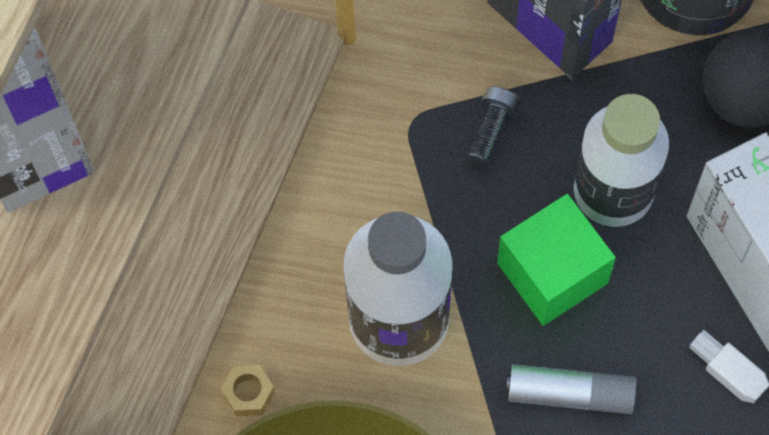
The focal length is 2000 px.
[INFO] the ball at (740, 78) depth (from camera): 114.3 centimetres
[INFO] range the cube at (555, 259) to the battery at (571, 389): 7.3 centimetres
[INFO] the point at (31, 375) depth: 88.1 centimetres
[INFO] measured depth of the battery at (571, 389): 111.4 centimetres
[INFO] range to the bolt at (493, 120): 117.6 centimetres
